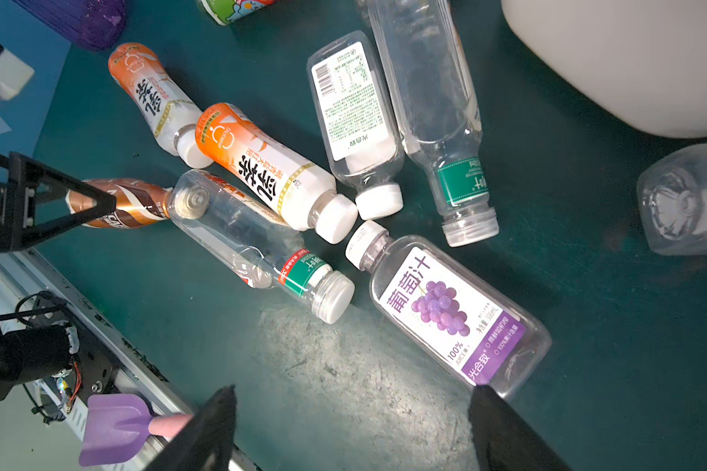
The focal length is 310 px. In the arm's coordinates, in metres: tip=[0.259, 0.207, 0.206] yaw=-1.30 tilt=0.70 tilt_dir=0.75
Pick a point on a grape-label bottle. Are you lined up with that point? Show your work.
Grape-label bottle: pixel (454, 316)
Going straight down, the gripper lands at: (417, 324)
Offset right in the picture ≈ 0.027 m
Offset up in the picture ≈ 0.007 m
Picture right, in the arm's axes = (cos(yaw), sin(yaw)) = (cos(-1.30), sin(-1.30)) = (0.267, -0.964)
Picture up, in the arm's axes = (-sin(yaw), cos(yaw)) = (0.964, 0.267)
Move = offset right * picture right + offset up * picture up = 0.027 * (0.267, -0.964) + 0.007 * (0.964, 0.267) = (0.014, -0.024) m
Goal = tip + move = (0.259, 0.207) + (0.014, -0.024) = (0.273, 0.183) m
Distance to move = sqrt(0.014^2 + (-0.024)^2) = 0.028 m
Lined up (within 0.02 m)? 0.028 >= 0.02, so no
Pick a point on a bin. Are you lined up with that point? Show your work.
Bin: pixel (645, 53)
Going straight down, the gripper lands at: (417, 324)
Offset right in the picture ≈ 0.139 m
Offset up in the picture ≈ 0.151 m
Picture right, in the arm's axes = (cos(yaw), sin(yaw)) = (cos(-1.30), sin(-1.30)) = (0.267, -0.964)
Picture up, in the arm's axes = (-sin(yaw), cos(yaw)) = (0.964, 0.267)
Move = offset right * picture right + offset up * picture up = 0.139 * (0.267, -0.964) + 0.151 * (0.964, 0.267) = (0.183, -0.094) m
Goal = tip + move = (0.259, 0.207) + (0.183, -0.094) = (0.442, 0.113) m
Distance to move = sqrt(0.183^2 + (-0.094)^2) = 0.206 m
Lined up (within 0.02 m)? 0.206 >= 0.02, so no
